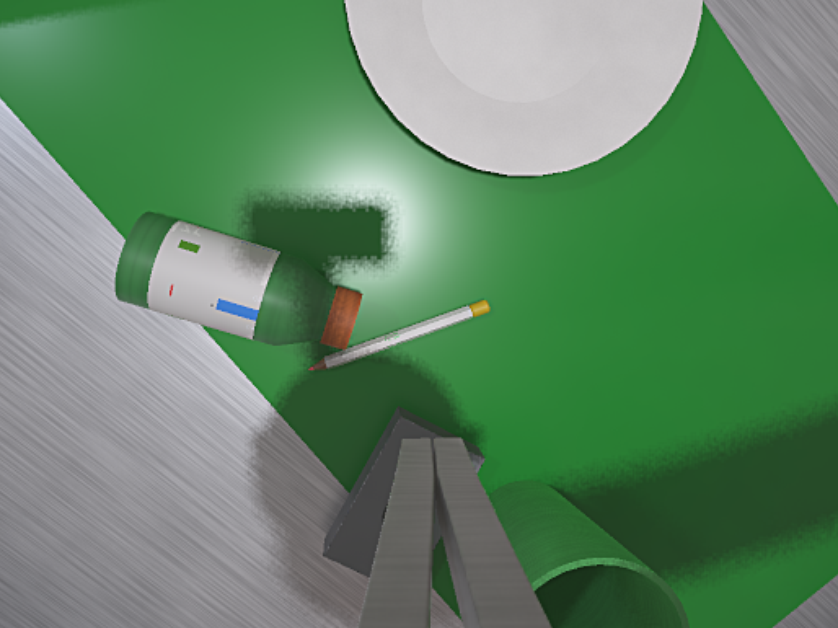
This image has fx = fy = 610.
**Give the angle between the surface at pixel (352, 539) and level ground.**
0°

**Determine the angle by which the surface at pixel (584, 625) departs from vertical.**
7°

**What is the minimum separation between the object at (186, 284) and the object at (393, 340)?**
1.0 cm

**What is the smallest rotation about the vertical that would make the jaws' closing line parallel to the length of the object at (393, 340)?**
19°

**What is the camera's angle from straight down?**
10°

